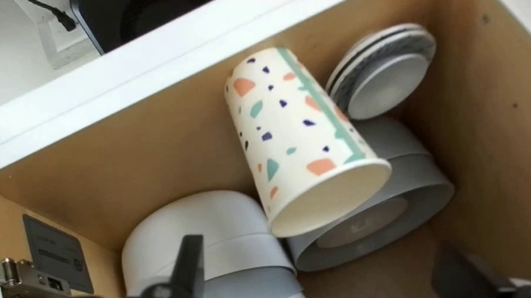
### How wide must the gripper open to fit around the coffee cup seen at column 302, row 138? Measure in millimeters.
70mm

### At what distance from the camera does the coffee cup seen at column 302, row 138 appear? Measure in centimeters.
25.5cm

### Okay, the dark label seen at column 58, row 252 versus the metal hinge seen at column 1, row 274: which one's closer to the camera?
the metal hinge

